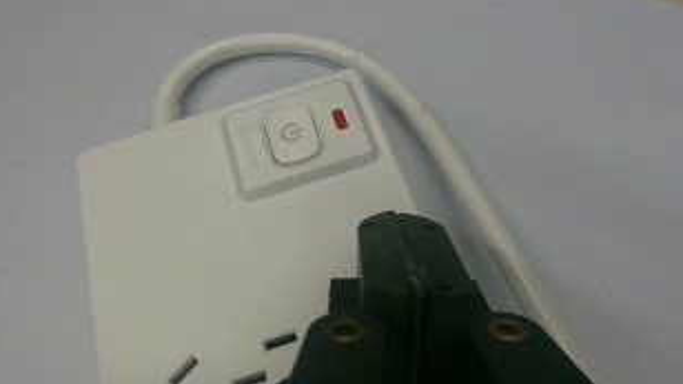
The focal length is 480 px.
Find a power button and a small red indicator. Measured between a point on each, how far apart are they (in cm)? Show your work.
Power button: pixel (293, 143), depth: about 12.9 cm
Small red indicator: pixel (335, 112), depth: about 13.2 cm
Difference across the image: about 1.4 cm
Depth difference = 13.2 - 12.9 = 0.3 cm
Distance = sqrt(difference across the image^2 + depth difference^2) = sqrt(1.4^2 + 0.3^2) = 1.4 cm
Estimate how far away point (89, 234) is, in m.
0.125
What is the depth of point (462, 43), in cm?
17.3
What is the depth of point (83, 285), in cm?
14.7
